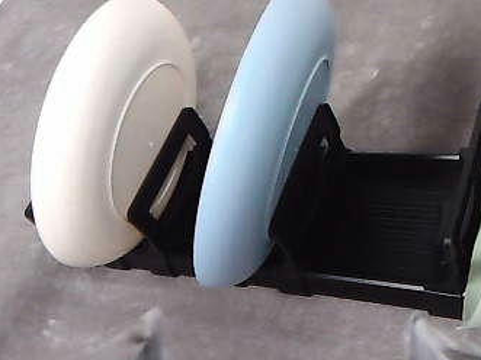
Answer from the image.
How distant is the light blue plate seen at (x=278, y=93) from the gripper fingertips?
~0.21 meters.

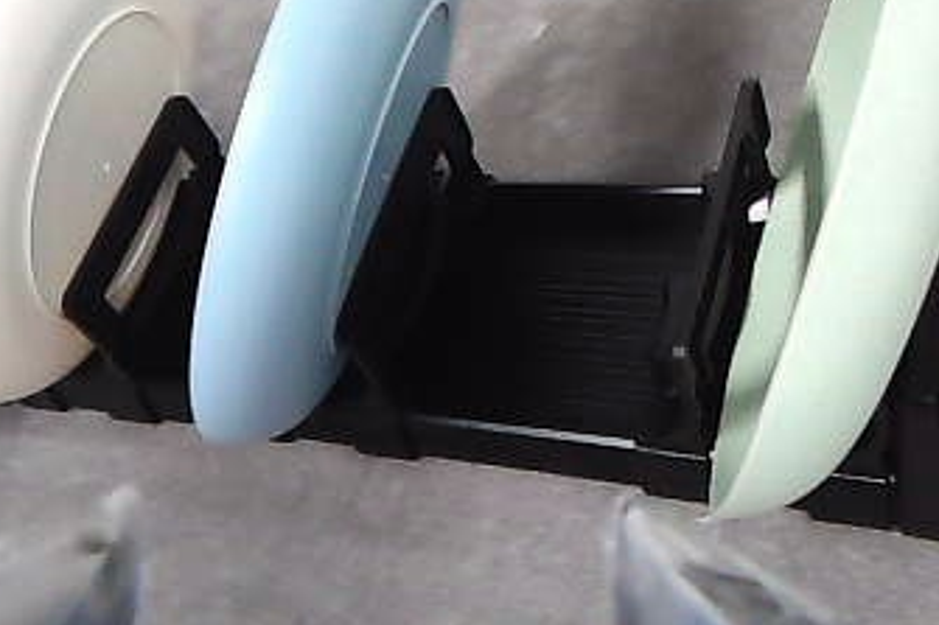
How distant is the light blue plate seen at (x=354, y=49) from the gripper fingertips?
~0.21 meters.

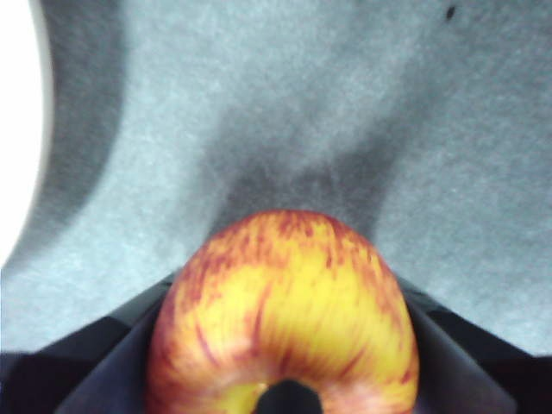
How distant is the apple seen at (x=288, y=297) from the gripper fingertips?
~0.06 meters.

